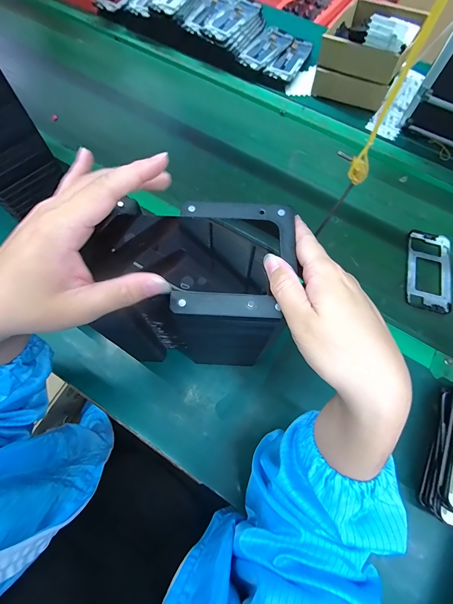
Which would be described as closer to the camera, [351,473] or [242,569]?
[351,473]

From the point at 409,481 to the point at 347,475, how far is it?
0.259 m

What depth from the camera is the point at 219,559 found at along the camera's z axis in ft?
0.851

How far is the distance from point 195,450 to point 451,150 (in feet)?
2.548

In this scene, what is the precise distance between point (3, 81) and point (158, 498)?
57.5cm

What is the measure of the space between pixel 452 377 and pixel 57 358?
58.4 cm

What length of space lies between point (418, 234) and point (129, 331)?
54.8 cm

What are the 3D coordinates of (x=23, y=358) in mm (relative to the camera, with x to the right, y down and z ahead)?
(-195, 54, 276)

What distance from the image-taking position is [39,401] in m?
0.359

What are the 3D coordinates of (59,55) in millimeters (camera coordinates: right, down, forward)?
(-482, -713, 830)

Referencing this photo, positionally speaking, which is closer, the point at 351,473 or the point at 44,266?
the point at 44,266

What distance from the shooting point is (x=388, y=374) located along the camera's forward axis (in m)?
0.183

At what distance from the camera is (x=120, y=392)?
0.420 metres

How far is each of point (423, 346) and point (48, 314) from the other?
19.94 inches

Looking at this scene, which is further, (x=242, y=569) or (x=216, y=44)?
(x=216, y=44)

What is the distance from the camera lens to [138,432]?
1.307 ft

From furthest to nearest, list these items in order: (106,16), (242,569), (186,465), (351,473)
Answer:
(106,16), (186,465), (242,569), (351,473)

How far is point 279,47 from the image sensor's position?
696 millimetres

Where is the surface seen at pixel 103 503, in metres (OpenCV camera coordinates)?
(-0.135, 0.221, 0.315)

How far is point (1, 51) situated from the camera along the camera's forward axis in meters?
0.802

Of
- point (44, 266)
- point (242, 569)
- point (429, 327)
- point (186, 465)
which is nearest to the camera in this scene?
point (44, 266)

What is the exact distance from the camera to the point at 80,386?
419 millimetres

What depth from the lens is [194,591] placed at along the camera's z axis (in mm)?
231
